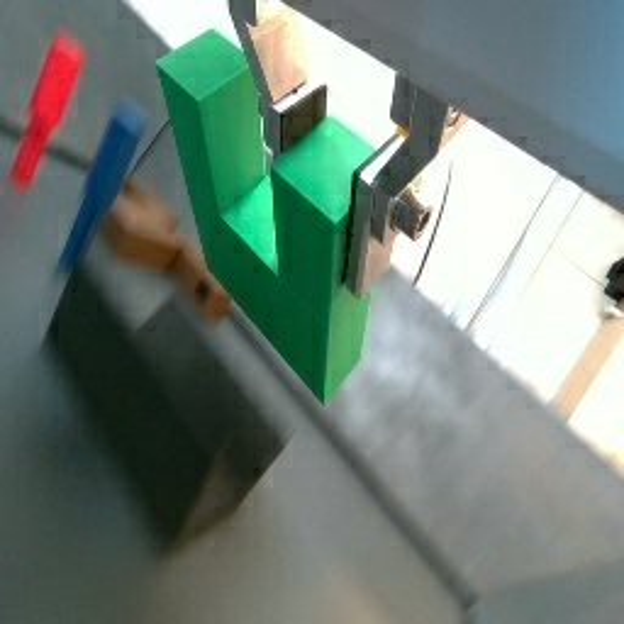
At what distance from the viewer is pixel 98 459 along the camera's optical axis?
0.597ft

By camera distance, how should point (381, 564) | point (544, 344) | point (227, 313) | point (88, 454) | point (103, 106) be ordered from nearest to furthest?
point (88, 454)
point (381, 564)
point (227, 313)
point (103, 106)
point (544, 344)

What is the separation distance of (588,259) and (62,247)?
2411 mm

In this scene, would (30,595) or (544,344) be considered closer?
(30,595)

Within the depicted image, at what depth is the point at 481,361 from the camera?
441 mm

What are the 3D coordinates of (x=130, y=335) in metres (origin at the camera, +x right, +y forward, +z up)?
(-0.086, 0.187, -0.008)

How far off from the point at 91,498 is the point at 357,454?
261 mm

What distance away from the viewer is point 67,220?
341 millimetres

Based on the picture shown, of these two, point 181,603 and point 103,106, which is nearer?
point 181,603

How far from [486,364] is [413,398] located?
0.333ft

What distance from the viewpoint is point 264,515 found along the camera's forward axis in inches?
9.18

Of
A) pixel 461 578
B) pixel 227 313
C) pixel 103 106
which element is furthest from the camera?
pixel 103 106

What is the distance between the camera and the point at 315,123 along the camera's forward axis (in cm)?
14.0

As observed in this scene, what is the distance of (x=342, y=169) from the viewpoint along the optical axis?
0.130 m

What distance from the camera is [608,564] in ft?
1.126

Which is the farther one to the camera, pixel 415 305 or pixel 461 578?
pixel 415 305

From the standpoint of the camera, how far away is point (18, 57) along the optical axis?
15.78 inches

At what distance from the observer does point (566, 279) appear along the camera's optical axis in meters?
2.033

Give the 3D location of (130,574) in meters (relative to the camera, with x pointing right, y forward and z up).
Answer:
(-0.070, 0.152, -0.078)

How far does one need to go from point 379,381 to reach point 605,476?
0.240 m

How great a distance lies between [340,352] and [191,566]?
100 millimetres

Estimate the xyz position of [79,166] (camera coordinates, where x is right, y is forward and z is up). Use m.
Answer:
(-0.275, 0.462, 0.135)

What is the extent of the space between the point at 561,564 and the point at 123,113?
0.462 meters
